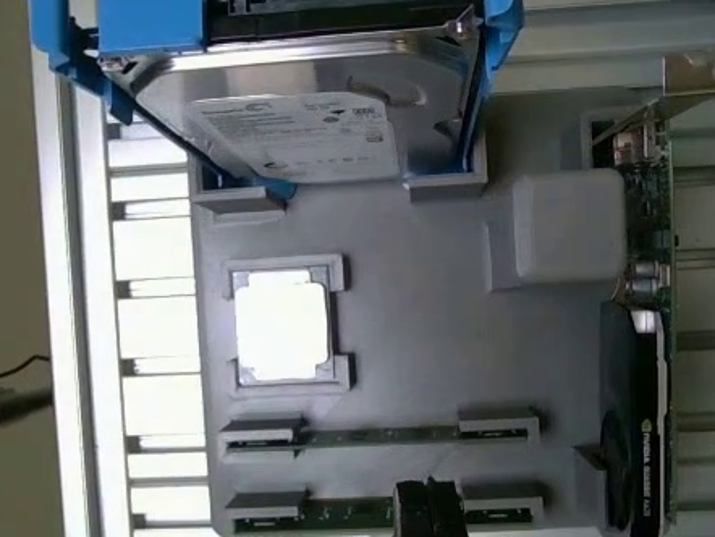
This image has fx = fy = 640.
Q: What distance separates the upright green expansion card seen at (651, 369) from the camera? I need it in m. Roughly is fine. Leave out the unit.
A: 0.22
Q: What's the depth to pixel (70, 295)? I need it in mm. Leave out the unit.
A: 327
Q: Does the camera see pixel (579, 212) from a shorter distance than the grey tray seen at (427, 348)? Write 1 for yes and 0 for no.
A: 1
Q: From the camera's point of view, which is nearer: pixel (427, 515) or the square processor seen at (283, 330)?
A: pixel (427, 515)
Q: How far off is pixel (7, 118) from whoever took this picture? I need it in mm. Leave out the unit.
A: 1201
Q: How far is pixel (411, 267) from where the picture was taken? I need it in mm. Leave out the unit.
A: 303
